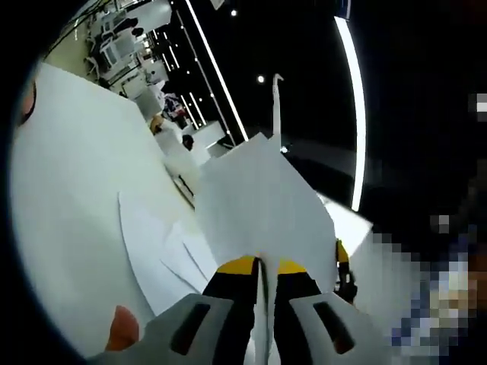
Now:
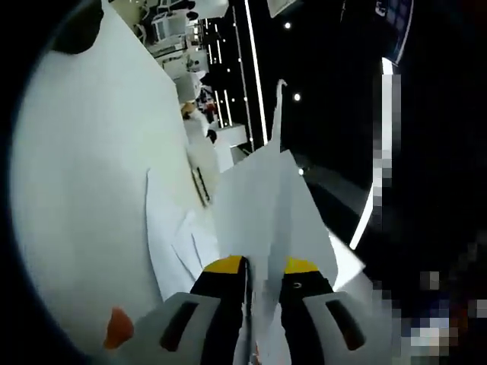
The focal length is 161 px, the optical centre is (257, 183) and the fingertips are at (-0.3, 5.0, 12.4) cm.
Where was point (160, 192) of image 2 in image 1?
[137, 211]
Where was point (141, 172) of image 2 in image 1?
[113, 199]
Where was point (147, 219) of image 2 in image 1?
[126, 241]
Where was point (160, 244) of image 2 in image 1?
[145, 262]
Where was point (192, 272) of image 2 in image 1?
[189, 281]
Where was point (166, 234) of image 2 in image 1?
[151, 251]
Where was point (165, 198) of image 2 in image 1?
[144, 216]
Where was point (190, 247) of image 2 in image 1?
[184, 256]
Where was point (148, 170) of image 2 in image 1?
[118, 195]
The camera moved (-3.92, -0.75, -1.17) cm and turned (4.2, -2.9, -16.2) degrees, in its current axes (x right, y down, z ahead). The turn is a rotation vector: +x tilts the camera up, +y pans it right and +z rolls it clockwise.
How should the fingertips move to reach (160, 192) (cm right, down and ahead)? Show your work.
In image 1: (137, 211)
Lens distortion: too large to triangulate
Depth ≈ 23.2 cm
Right of the camera ≈ -16.2 cm
Down from the camera ≈ 1.4 cm
Offset = (right, down, depth) - fingertips = (-16.2, 1.4, 23.2) - (-0.3, 5.0, 12.4) = (-15.9, -3.6, 10.8) cm
Is that point where the fingertips would close? no
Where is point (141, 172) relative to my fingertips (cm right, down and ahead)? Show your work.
In image 1: (113, 199)
Lens distortion: too large to triangulate
Depth ≈ 17.3 cm
Right of the camera ≈ -15.5 cm
Down from the camera ≈ -1.4 cm
Offset = (right, down, depth) - fingertips = (-15.5, -1.4, 17.3) - (-0.3, 5.0, 12.4) = (-15.2, -6.4, 4.9) cm
Is that point where the fingertips would close? no
